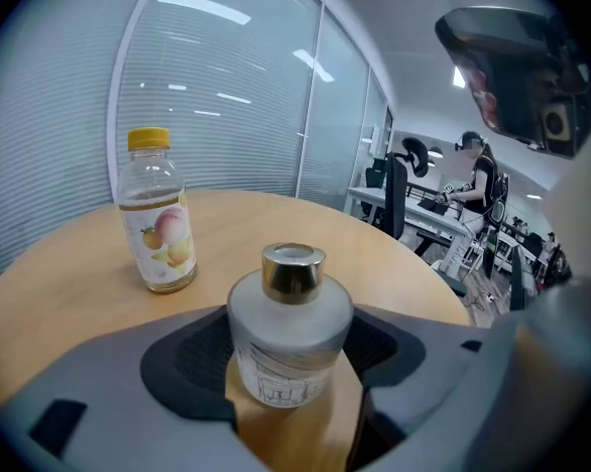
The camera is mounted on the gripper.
**Question:** Compute the depth of the gold cap at 293,271 in camera coordinates. Roughly is fine.
**Answer:** 0.06 metres

**Question:** Guess how far the spot at 389,106 is from the lens. Roughly is fine.
**Answer:** 2.06 metres

**Question:** Need depth of the spot at 262,134 from the camera. Roughly is fine.
**Answer:** 0.75 metres

**Question:** What depth does the camera see the spot at 331,92 at? Roughly is fine.
**Answer:** 0.96 metres

**Question:** Depth difference? the spot at 358,110 vs. the spot at 231,163. Roughly is fine.
**Answer:** 0.66 metres

**Question:** The spot at 332,128 is how far from the camera? Roughly is fine.
**Answer:** 1.17 metres

